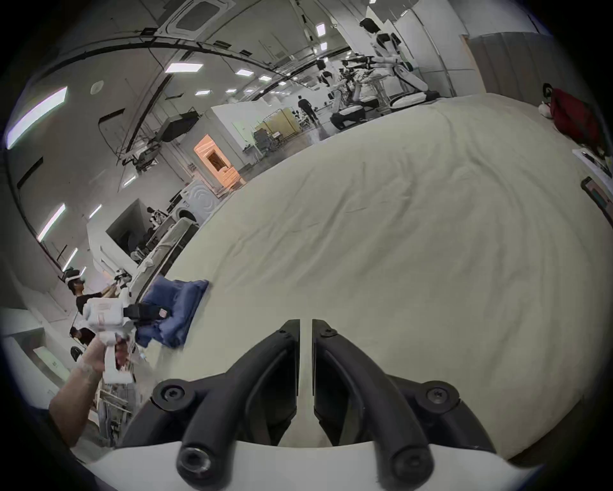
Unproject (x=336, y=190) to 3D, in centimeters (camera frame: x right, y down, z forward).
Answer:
(6.5, -11.8, 37.7)

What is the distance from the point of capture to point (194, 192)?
237.9 cm

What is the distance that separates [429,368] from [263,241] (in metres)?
0.368

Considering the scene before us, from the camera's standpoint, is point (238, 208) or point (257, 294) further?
point (238, 208)

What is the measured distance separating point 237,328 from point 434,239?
29.4 centimetres

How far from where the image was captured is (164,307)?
35.2cm

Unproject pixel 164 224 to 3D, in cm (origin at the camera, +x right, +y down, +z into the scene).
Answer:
(-246.0, -36.8, 250.5)

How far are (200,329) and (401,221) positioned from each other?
1.314ft

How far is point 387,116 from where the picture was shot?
0.698 metres

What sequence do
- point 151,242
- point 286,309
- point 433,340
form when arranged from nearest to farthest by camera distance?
point 433,340
point 286,309
point 151,242

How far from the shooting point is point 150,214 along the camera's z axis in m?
4.533

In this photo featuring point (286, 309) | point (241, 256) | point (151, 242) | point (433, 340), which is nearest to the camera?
point (433, 340)

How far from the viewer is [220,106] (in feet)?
16.975

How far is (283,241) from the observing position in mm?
346

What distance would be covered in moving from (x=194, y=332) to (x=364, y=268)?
345 millimetres

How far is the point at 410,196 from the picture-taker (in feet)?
0.800

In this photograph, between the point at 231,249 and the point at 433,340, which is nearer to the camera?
the point at 433,340

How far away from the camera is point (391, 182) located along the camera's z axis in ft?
0.962

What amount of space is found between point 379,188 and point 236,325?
0.337 metres

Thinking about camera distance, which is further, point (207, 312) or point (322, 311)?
point (207, 312)

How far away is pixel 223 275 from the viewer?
39.2 cm

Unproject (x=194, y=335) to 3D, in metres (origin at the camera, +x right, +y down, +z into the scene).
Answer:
(-0.224, 0.180, 0.290)

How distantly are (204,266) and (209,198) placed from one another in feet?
8.506
